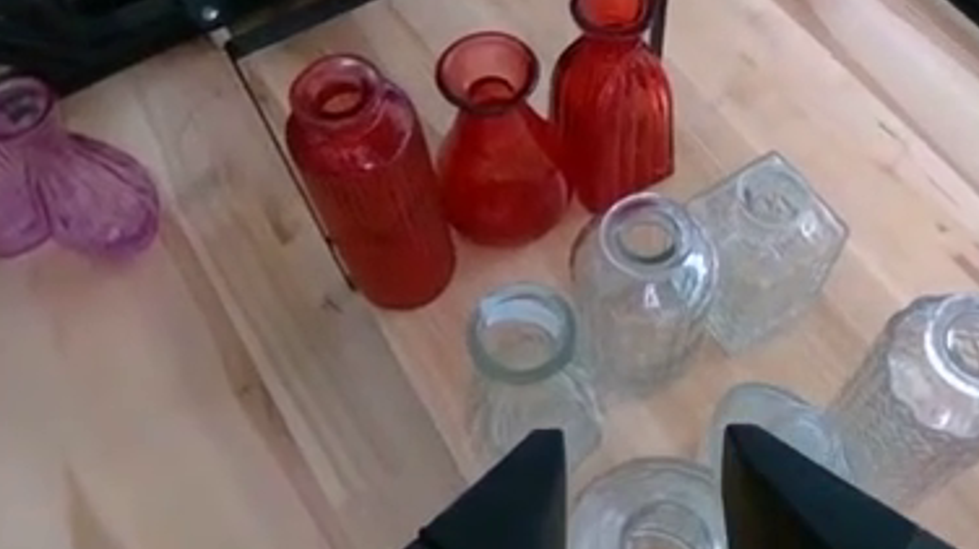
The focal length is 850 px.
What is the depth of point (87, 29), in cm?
53.1
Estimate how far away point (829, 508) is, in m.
0.08
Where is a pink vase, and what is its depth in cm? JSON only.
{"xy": [95, 188], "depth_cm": 43.8}
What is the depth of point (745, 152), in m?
0.51
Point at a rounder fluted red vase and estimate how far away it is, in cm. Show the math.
Location: (501, 149)
Endpoints: (500, 34), (505, 245)
Span in pixels = √((505 − 500)² + (245 − 34)²) = 211 px
Real span ≈ 10.2 cm
Depth = focal length × real span ÷ span in pixels = 850 × 10.2 ÷ 211 = 41.1 cm
